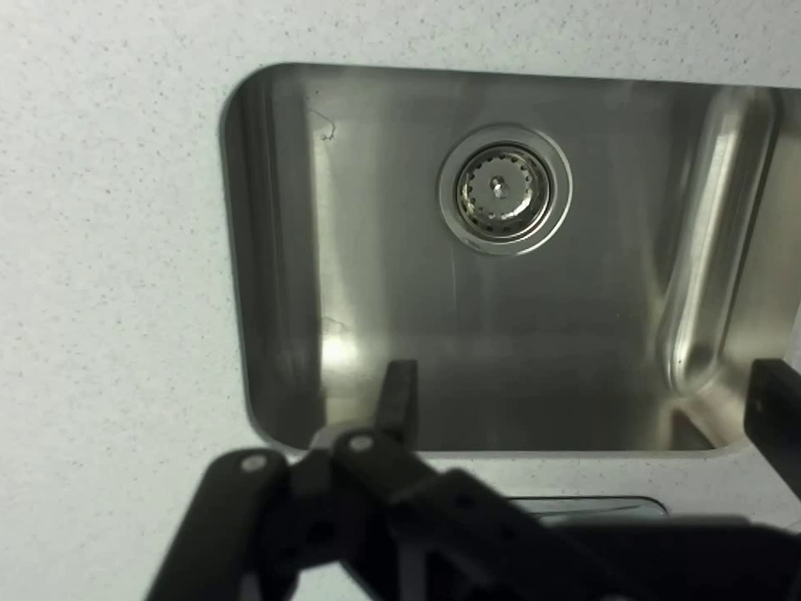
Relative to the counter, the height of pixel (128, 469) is 0.0 cm.
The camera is 36.5 cm above the counter.
